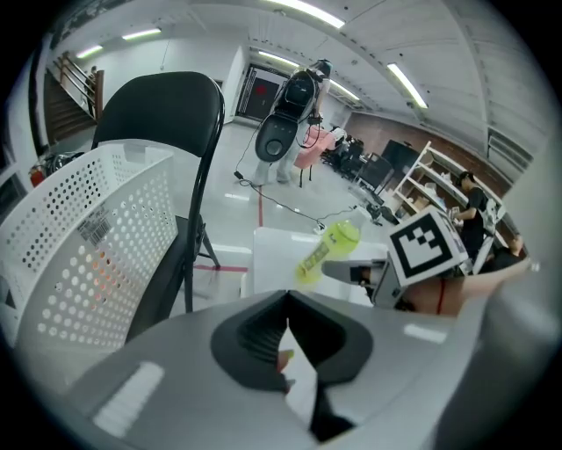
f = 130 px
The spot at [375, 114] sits 346.8 cm from the camera.
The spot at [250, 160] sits 192.0 cm from the camera.
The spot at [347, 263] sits 18.0 cm from the camera.
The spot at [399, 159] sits 261.4 cm from the camera.
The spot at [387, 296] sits 11.3 cm from the camera.
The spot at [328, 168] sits 366.8 cm from the camera.
